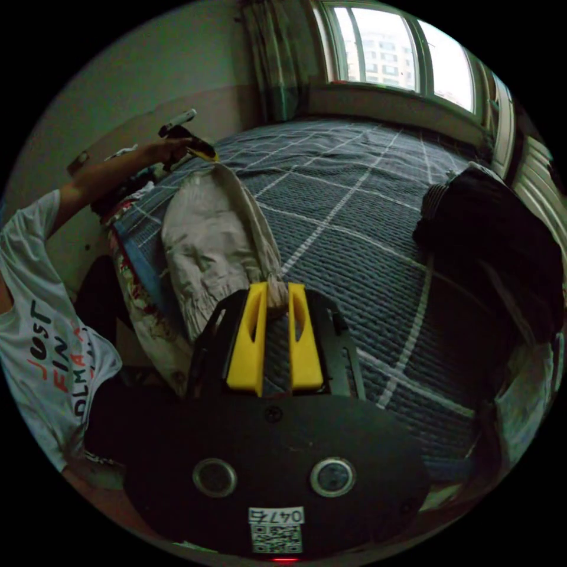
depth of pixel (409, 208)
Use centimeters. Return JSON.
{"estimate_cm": 26.5}

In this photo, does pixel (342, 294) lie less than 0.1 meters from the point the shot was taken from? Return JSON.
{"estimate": false}

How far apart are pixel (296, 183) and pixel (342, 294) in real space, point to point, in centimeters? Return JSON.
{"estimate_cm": 31.2}

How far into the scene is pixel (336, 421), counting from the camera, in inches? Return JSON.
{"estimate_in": 1.6}

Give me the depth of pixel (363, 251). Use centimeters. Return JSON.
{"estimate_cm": 22.4}

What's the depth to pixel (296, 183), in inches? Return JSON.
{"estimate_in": 14.2}

